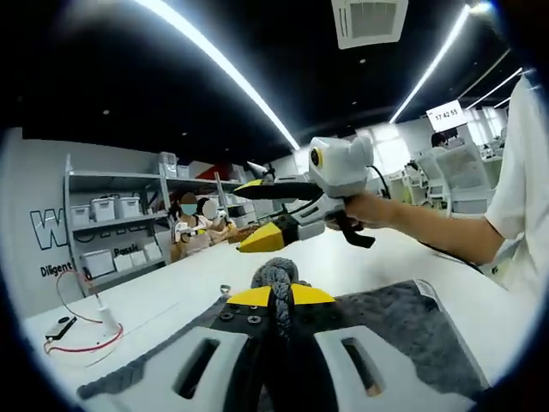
Any idea how far the white table at (171,296) is from point (148,334)? -> 0.198 m
Assess if point (204,288) is at a larger distance from the camera than point (388,150). (yes/no) -> no
Compute the depth of the white table at (171,296) in camera coordinates. -> 0.375 m
What's the distance to point (140,155) from the camera position? -> 2.434 m
